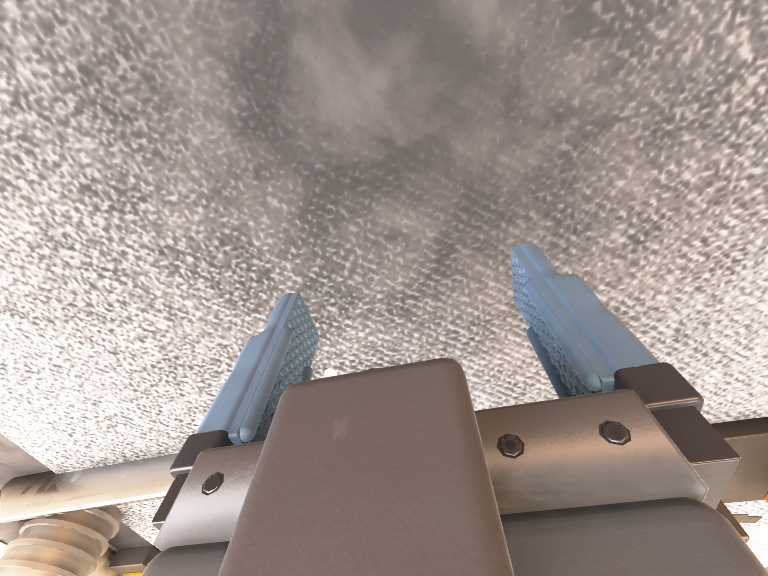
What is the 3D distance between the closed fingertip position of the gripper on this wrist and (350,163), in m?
0.102

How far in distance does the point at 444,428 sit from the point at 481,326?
0.244 metres

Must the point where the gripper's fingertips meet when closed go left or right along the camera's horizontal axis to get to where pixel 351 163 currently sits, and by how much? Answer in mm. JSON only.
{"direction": "left", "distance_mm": 31}

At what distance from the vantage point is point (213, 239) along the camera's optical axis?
0.241 m

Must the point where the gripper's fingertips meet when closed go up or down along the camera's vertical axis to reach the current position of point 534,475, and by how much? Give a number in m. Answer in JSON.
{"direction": "down", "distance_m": 0.028}

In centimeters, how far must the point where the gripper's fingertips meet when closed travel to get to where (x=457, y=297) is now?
11.5

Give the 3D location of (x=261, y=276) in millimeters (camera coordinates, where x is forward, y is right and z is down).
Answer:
(256, -92, -9)

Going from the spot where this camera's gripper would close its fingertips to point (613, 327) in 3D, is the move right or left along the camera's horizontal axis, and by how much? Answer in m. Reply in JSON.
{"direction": "right", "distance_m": 0.051}

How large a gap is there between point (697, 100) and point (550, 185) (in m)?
0.084

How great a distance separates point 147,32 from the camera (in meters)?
0.178

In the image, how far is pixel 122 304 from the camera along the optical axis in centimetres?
27.3

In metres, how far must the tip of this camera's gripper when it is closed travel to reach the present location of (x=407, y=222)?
0.088

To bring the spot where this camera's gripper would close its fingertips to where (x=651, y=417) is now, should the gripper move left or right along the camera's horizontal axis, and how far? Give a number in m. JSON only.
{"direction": "right", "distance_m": 0.037}

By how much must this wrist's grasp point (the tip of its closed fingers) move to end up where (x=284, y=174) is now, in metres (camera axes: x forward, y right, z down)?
(0.058, -0.074, -0.075)

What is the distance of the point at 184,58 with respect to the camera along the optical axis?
0.184 meters

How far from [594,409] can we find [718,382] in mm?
362

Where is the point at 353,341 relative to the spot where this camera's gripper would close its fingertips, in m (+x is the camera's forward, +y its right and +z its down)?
(0.131, -0.036, 0.042)

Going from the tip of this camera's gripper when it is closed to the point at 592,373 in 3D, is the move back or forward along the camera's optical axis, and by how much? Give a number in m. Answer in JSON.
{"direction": "back", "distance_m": 0.075}

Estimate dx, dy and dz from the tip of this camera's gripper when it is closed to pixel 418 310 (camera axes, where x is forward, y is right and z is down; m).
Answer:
(0.112, 0.017, 0.015)

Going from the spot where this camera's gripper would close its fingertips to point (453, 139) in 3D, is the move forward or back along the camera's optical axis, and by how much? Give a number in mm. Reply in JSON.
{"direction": "forward", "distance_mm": 45}
